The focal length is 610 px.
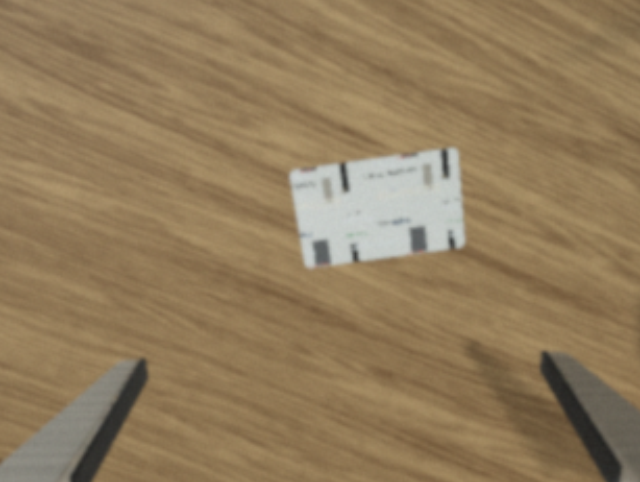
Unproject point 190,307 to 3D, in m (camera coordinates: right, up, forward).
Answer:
(-0.071, -0.037, 0.339)

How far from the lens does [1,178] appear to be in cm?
31.6

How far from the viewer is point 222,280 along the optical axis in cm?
33.3

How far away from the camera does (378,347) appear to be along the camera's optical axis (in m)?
0.345

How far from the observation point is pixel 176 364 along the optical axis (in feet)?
1.150

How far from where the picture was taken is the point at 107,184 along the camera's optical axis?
0.316 metres

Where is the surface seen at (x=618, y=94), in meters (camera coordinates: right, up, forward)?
(0.147, 0.072, 0.296)

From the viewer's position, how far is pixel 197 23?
0.290m

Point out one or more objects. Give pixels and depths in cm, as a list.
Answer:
- card [378,207]: 31.7 cm

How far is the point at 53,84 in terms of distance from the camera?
300mm

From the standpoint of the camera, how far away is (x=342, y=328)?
341mm
